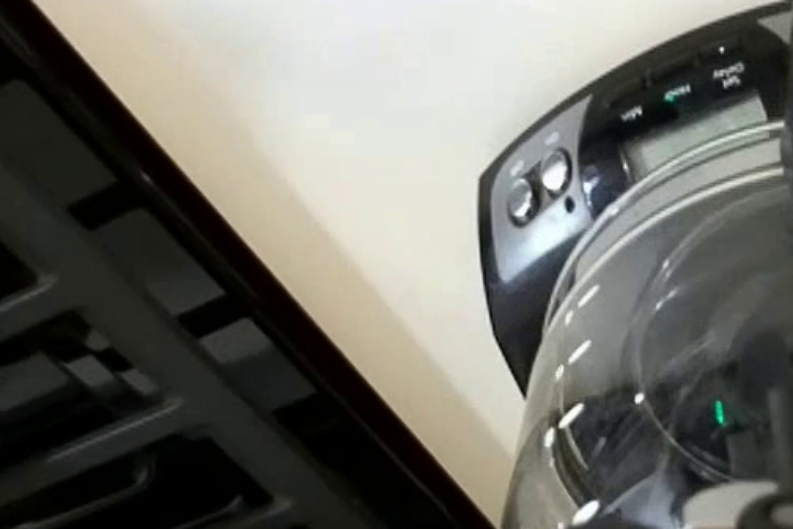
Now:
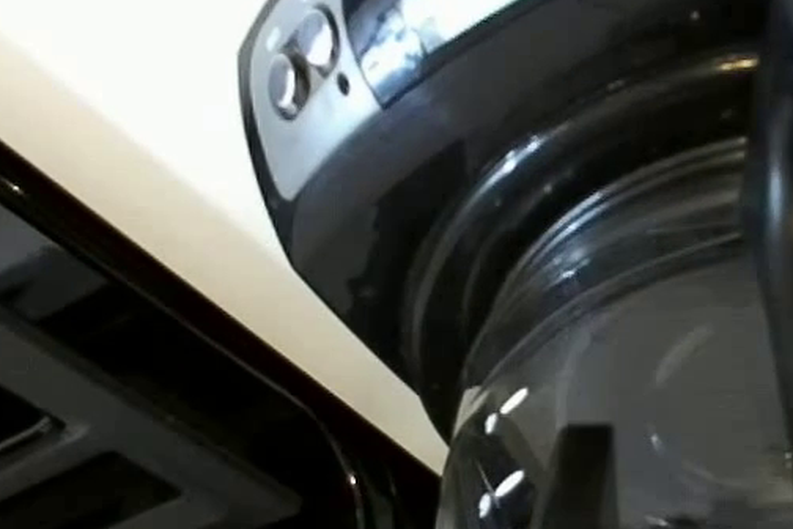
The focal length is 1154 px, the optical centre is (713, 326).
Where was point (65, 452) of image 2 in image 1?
[264, 523]
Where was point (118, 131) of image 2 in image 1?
[362, 275]
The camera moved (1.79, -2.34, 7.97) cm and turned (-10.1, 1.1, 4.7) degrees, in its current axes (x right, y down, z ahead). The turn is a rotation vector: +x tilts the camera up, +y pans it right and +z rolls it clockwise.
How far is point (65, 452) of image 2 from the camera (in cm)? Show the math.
Same point in image 1: (264, 523)
Lens distortion: small
Without the rotation = (264, 523) rotated by (10.1, -1.1, -4.7) degrees = (255, 355)
Shift in x = 255 - 65 = 190 px
Pixels from centre = 255 - 713 = -458 px
Depth = (focal length · move right - pixels from centre · move ahead) / shift = (1154 · 1.79 - (-458) · 7.97) / 190 = (2065.66 - (-3650.26)) / 190 = 5715.92 / 190 = 30.1 cm
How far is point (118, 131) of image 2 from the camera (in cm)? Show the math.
Same point in image 1: (362, 275)
Lens distortion: small
Without the rotation = (362, 275) rotated by (10.1, -1.1, -4.7) degrees = (318, 98)
Shift in x = 318 - 118 = 200 px
Pixels from centre = 318 - 713 = -395 px
Depth = (focal length · move right - pixels from centre · move ahead) / shift = (1154 · 1.79 - (-395) · 7.97) / 200 = (2065.66 - (-3148.15)) / 200 = 5213.81 / 200 = 26.1 cm
